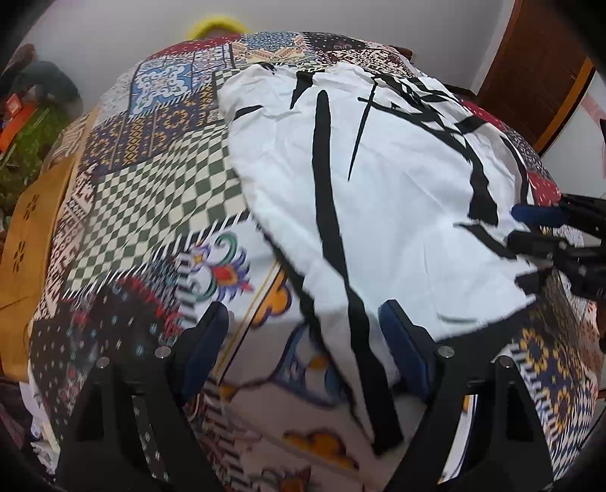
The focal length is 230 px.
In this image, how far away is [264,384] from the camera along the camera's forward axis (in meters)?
0.106

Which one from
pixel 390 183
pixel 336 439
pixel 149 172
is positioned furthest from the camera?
pixel 149 172

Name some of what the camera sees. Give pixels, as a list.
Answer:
- wooden chair (33, 227)

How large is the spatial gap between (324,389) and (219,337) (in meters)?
0.056

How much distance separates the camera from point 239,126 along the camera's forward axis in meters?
0.169

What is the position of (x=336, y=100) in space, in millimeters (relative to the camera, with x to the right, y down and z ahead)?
(25, -110, 153)

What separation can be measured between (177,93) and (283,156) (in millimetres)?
333

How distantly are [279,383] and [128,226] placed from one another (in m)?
0.225

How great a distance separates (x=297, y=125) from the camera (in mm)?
154

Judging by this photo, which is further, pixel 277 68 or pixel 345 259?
pixel 277 68

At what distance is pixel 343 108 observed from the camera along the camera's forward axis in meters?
0.150

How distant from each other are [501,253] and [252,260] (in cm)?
17.3

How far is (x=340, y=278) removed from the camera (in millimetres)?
119

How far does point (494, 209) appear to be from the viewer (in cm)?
13.7

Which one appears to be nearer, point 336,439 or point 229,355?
point 336,439

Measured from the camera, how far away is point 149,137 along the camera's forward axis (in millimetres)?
278

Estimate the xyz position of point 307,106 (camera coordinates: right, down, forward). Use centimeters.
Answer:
(0.3, -10.5, 15.5)

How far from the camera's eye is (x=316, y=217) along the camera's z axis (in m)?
0.134
